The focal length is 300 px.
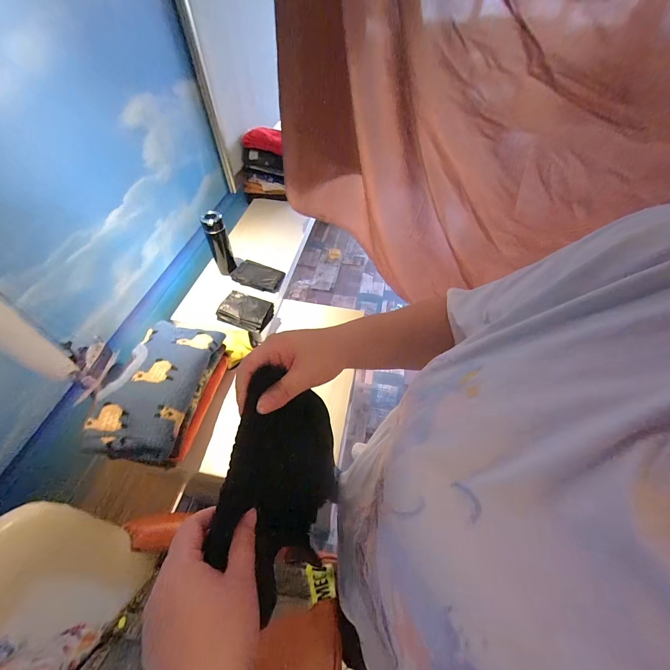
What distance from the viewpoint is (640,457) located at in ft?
0.515

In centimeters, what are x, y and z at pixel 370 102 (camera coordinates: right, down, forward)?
(7.5, -48.6, 63.6)

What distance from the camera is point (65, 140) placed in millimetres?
678

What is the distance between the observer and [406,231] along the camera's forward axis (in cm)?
96.8

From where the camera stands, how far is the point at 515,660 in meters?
0.143

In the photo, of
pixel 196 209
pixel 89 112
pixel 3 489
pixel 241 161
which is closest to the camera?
pixel 3 489

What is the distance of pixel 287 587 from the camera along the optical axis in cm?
73.5

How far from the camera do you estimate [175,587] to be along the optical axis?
22.0 cm

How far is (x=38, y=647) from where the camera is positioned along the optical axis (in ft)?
1.665

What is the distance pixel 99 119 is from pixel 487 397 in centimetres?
100.6

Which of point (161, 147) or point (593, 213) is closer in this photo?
point (593, 213)

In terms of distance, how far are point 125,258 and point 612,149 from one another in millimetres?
1123

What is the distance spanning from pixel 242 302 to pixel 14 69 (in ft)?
2.077

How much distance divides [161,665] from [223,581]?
0.168ft

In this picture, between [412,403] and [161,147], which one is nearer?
[412,403]

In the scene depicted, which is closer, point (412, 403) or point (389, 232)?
point (412, 403)

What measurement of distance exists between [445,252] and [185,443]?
94.6 centimetres

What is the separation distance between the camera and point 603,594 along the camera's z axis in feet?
0.457

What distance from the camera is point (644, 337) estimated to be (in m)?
0.178

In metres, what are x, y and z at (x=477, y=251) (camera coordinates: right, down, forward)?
(0.379, -0.221, 0.808)

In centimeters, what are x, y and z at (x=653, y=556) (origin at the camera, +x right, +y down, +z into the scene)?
(14.3, 10.0, 13.7)

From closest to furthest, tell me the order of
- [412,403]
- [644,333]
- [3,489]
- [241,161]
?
1. [644,333]
2. [412,403]
3. [3,489]
4. [241,161]

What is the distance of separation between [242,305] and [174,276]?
289mm
